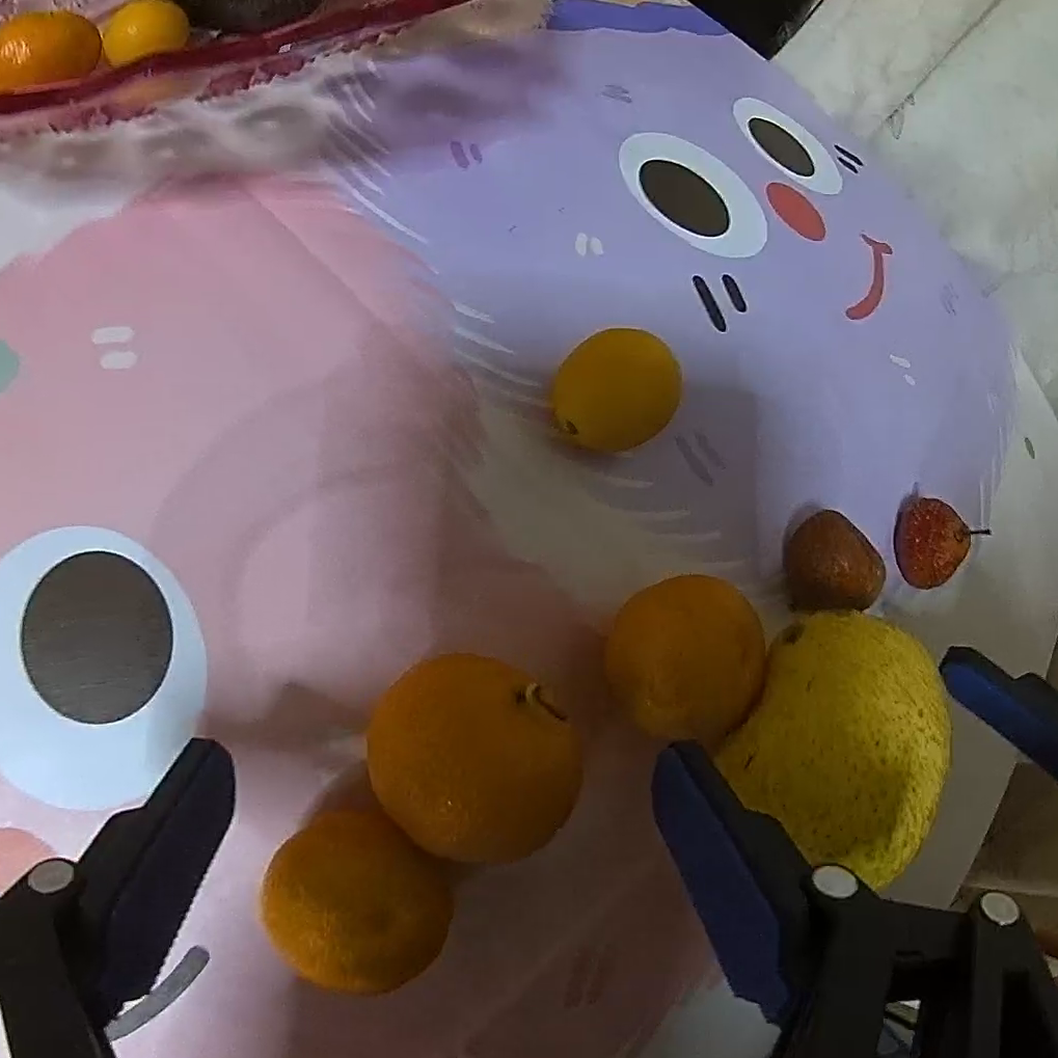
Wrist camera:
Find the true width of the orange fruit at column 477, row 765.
1.7in, roughly.

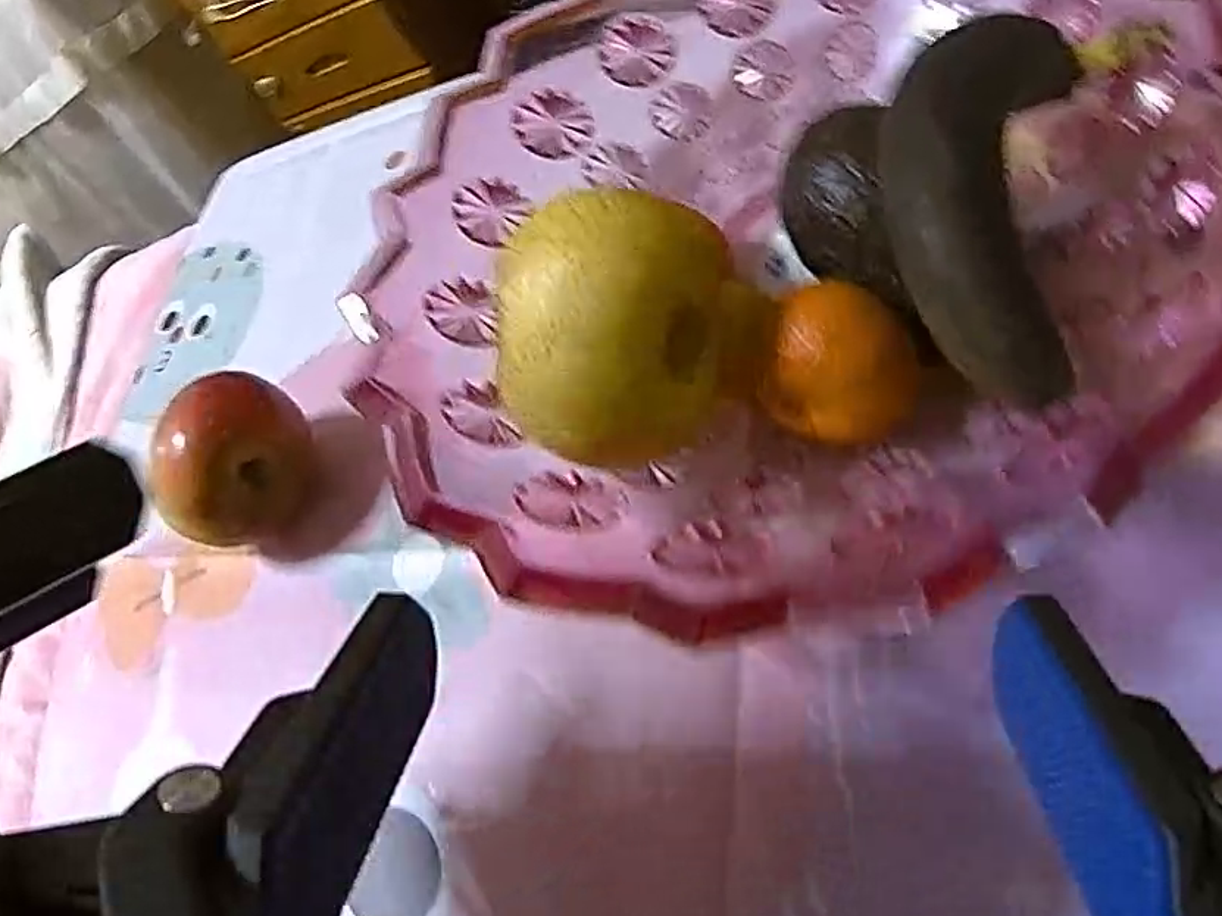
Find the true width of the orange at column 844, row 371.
1.6in, roughly.

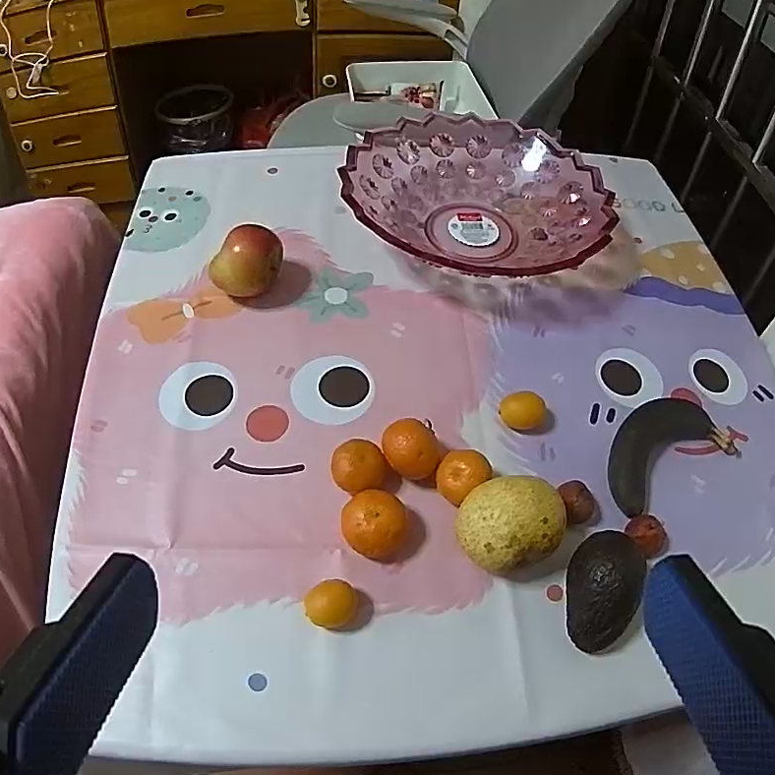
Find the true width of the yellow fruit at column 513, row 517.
2.8in, roughly.

